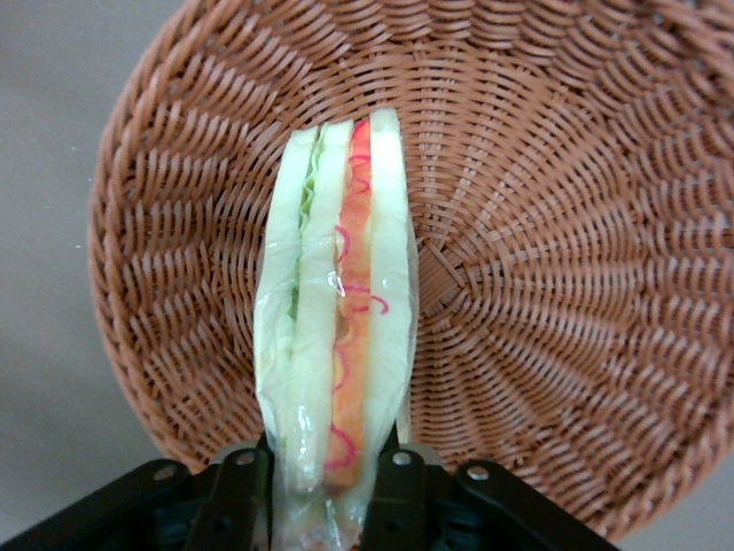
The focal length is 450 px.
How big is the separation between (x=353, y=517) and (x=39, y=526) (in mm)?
72

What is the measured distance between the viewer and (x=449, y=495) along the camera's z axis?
10.9cm

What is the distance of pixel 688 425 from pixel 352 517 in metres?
0.162

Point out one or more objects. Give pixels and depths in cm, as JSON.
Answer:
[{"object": "sandwich", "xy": [336, 311], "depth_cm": 13.5}]

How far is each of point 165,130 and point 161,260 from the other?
0.060 meters

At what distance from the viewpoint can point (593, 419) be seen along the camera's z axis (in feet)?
0.749

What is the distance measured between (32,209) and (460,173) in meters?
0.230

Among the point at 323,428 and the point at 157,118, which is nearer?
the point at 323,428

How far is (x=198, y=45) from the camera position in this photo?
16.6 cm

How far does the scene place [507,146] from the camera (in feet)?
0.669

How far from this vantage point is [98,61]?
22.0 centimetres

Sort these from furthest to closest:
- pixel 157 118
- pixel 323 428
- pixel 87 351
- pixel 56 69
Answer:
pixel 87 351 > pixel 56 69 > pixel 157 118 > pixel 323 428

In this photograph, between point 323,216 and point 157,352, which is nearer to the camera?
point 323,216

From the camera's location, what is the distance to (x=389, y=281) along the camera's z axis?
0.458 ft

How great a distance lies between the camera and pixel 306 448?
12.4 cm

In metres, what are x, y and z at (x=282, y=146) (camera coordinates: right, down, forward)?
(-0.042, -0.065, 0.212)

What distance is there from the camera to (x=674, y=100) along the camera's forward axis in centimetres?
17.1

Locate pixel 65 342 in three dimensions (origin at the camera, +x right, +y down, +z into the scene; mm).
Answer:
(-181, 36, 262)
